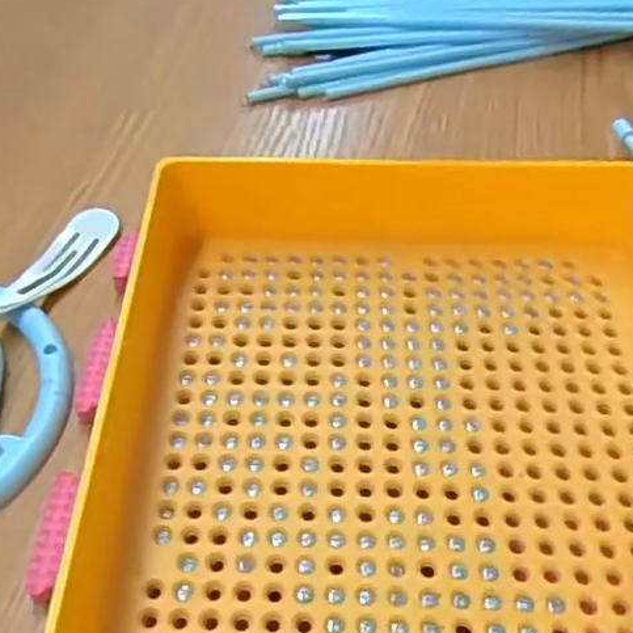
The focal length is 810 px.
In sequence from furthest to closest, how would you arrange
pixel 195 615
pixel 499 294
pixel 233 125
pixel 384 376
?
pixel 233 125, pixel 499 294, pixel 384 376, pixel 195 615

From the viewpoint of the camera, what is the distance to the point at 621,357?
231 mm

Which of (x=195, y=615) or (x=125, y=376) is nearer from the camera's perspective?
(x=195, y=615)

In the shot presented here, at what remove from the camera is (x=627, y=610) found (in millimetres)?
179

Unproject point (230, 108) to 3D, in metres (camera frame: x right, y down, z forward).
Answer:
(-0.037, -0.088, 0.355)

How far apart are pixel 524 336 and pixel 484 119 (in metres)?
0.140

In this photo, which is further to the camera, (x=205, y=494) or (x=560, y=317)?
(x=560, y=317)

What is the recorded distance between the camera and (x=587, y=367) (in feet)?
0.748

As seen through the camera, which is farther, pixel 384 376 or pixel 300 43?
pixel 300 43

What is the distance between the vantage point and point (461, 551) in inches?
7.40

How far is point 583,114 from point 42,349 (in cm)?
23.7

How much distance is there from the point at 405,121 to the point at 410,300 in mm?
126

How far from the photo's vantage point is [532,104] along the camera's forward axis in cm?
35.5

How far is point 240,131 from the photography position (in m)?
0.342

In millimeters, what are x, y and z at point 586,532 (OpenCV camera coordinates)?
(64, 52, 192)

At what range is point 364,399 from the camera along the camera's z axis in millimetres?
219

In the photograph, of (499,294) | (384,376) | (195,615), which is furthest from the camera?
(499,294)

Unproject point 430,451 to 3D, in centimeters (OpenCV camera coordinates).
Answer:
(2.9, 3.5, 20.7)

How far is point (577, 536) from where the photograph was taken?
19.1 cm

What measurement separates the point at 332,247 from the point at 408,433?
0.075 metres

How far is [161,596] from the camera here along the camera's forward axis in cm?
18.0

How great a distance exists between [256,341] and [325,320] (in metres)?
0.022

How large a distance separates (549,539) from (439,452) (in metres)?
0.034
